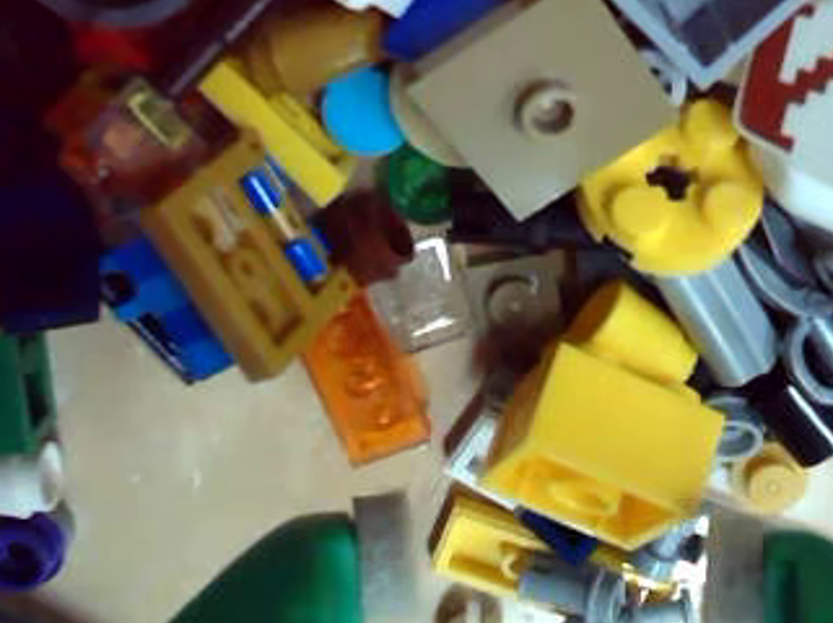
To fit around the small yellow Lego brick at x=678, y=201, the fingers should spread 1.5 cm.
